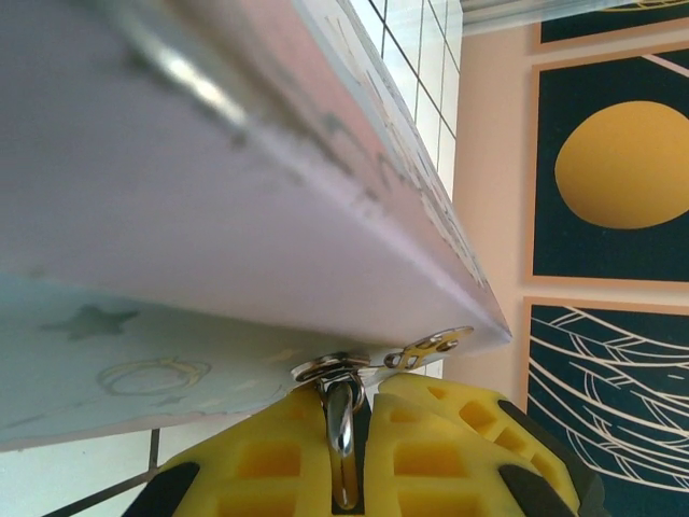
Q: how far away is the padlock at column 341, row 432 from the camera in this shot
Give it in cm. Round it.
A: 7
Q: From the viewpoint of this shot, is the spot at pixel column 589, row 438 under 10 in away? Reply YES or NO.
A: NO
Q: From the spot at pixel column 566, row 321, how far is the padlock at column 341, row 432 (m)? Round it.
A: 0.61
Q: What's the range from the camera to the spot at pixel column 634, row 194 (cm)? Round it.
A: 57
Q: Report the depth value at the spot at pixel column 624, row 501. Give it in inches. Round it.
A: 21
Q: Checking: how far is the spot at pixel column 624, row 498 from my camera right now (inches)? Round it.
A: 21
